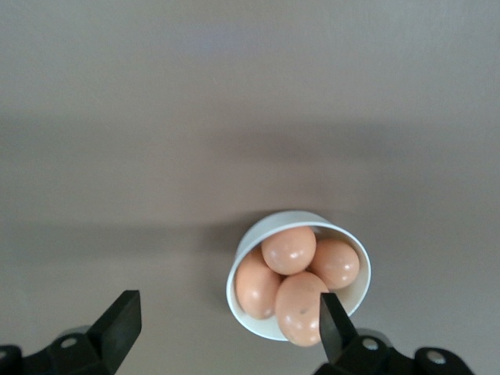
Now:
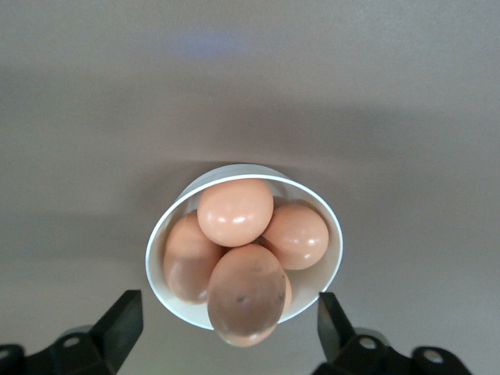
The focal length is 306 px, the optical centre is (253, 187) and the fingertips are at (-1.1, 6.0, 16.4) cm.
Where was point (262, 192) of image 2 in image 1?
[308, 233]
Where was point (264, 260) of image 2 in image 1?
[315, 283]
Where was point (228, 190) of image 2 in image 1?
[284, 235]
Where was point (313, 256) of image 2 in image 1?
[349, 277]
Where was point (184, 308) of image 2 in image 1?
[253, 323]
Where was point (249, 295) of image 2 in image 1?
[308, 309]
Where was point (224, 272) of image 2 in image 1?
[287, 294]
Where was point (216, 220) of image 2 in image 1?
[277, 257]
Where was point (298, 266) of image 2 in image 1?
[338, 286]
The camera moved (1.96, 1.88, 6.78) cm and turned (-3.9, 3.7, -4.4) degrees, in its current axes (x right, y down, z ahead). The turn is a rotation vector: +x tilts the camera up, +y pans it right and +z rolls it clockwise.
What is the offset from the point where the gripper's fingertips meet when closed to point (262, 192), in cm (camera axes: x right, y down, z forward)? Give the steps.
Same point in image 1: (308, 233)
Lens distortion: small
Corrected for the turn = (308, 233) rotated by (3.9, -3.7, 4.4) degrees = (285, 215)
Shift in x = 285 - 262 = 23 px
Pixels from centre = 285 - 253 = 32 px
Depth = (focal length * move right - pixels from centre * move ahead) / shift = (306 * 1.96 - 32 * 6.78) / 23 = (599.76 - 216.96) / 23 = 382.8 / 23 = 16.6 cm
Right of the camera = (x - centre x) * depth / focal length = (262 - 253) * 16.6 / 306 = 0.5 cm
Down from the camera = (y - centre y) * depth / focal length = (192 - 187) * 16.6 / 306 = 0.3 cm
Offset = (right, down, depth) - fingertips = (0.5, 0.3, 16.6) - (-1.1, 6.0, 16.4) = (1.6, -5.7, 0.2) cm
Would the fingertips close on that exact spot? no
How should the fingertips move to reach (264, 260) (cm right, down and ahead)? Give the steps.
Same point in image 1: (315, 283)
Lens distortion: small
Corrected for the turn = (315, 283) rotated by (3.9, -3.7, 4.4) degrees = (287, 263)
Shift in x = 287 - 264 = 23 px
Pixels from centre = 287 - 253 = 34 px
Depth = (focal length * move right - pixels from centre * move ahead) / shift = (306 * 1.96 - 34 * 6.78) / 23 = (599.76 - 230.52) / 23 = 369.24 / 23 = 16.1 cm
Right of the camera = (x - centre x) * depth / focal length = (264 - 253) * 16.1 / 306 = 0.6 cm
Down from the camera = (y - centre y) * depth / focal length = (260 - 187) * 16.1 / 306 = 3.8 cm
Offset = (right, down, depth) - fingertips = (0.6, 3.8, 16.1) - (-1.1, 6.0, 16.4) = (1.7, -2.2, -0.3) cm
Would the fingertips close on that exact spot? no
